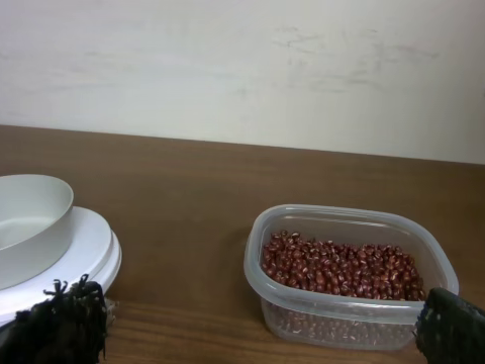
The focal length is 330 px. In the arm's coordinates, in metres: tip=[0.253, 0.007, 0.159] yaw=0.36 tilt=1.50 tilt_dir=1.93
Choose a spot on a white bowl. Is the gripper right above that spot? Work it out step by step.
White bowl: pixel (8, 211)
Where the gripper would land: below the image
Gap right in the image ≈ -0.248 m
Gap up in the image ≈ 0.194 m
Image right, in the arm's axes = (cos(yaw), sin(yaw)) = (cos(0.36), sin(0.36)) = (0.936, 0.352)
Image up, in the arm's axes = (-sin(yaw), cos(yaw)) = (-0.352, 0.936)
Move = gap right × image right + gap up × image up = -0.248 × (0.936, 0.352) + 0.194 × (-0.352, 0.936) = (-0.300, 0.094) m
Goal = tip + move = (0.253, 0.007) + (-0.300, 0.094) = (-0.047, 0.101) m
Length of the move = √((-0.300)² + 0.094²) = 0.314 m
Lined up (within 0.02 m)? 0.314 ≥ 0.02, so no
